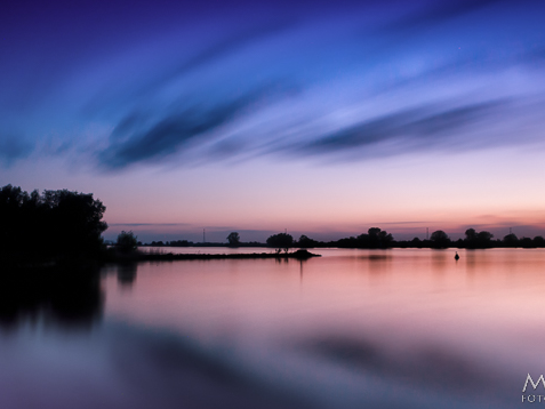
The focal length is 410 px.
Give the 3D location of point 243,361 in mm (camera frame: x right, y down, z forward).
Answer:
(-731, 4055, 10437)

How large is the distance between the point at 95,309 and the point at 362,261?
2144 inches

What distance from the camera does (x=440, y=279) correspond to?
3512 cm

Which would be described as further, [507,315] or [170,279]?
[170,279]

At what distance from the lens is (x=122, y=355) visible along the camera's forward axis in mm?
10815

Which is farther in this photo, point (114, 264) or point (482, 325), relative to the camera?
point (114, 264)

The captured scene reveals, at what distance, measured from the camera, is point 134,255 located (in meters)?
52.6

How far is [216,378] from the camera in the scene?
29.4ft

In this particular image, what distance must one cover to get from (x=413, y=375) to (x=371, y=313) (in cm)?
863

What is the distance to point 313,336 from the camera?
43.2 feet

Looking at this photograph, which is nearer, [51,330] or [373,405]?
[373,405]

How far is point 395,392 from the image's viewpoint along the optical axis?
319 inches

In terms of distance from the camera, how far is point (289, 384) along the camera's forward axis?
8.63 m

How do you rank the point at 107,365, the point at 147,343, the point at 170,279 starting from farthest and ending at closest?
the point at 170,279
the point at 147,343
the point at 107,365

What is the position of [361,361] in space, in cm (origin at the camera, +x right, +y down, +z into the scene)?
(229, 405, 1032)

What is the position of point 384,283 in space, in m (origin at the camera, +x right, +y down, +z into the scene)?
(8.63, 6.16, 30.94)

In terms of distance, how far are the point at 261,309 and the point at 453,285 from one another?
1835cm

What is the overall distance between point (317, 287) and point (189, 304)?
11079 millimetres

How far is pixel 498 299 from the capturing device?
2217cm

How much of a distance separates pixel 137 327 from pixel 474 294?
66.3ft

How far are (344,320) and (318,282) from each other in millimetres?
15397

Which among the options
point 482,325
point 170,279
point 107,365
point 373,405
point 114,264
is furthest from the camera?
point 114,264

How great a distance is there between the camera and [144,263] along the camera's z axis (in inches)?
1930
